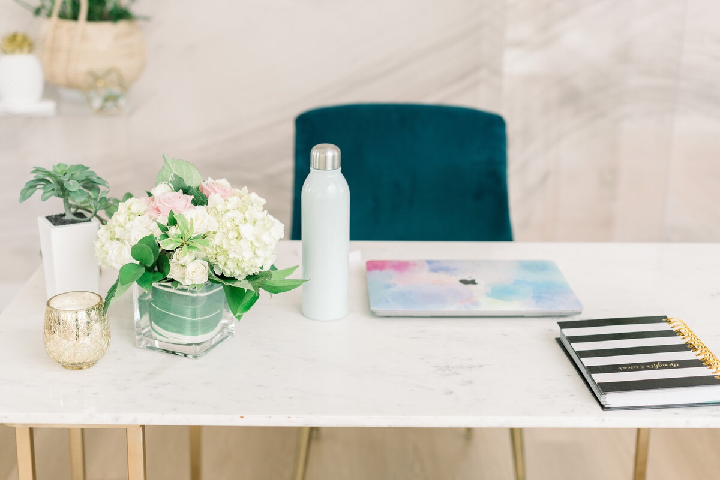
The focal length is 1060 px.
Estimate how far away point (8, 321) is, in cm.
146.7
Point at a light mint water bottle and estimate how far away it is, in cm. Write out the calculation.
Pixel: (324, 235)
Edges: (324, 144), (324, 319)
Apparent size = 319 - 144 = 175 px
Physical size ~ 23.9 cm
Depth = focal length * physical size / apparent size = 1060 * 23.9 / 175 = 144.8 cm
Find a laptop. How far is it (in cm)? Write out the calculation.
Pixel: (469, 288)
Edges: (368, 286), (573, 292)
Apparent size = sqrt((573 - 368)**2 + (292 - 286)**2) = 205 px
Physical size ~ 30.2 cm
Depth = focal length * physical size / apparent size = 1060 * 30.2 / 205 = 156.2 cm
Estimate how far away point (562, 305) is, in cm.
150.4
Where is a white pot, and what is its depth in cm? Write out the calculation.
Pixel: (69, 256)
Edges: (63, 225), (76, 290)
Apparent size = sqrt((76 - 63)**2 + (290 - 225)**2) = 66 px
Physical size ~ 9.3 cm
Depth = focal length * physical size / apparent size = 1060 * 9.3 / 66 = 149.4 cm
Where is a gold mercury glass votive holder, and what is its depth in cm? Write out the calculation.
Pixel: (76, 329)
Edges: (73, 292), (78, 369)
Apparent size = sqrt((78 - 73)**2 + (369 - 292)**2) = 77 px
Physical size ~ 9.7 cm
Depth = focal length * physical size / apparent size = 1060 * 9.7 / 77 = 133.5 cm
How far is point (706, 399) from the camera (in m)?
1.29
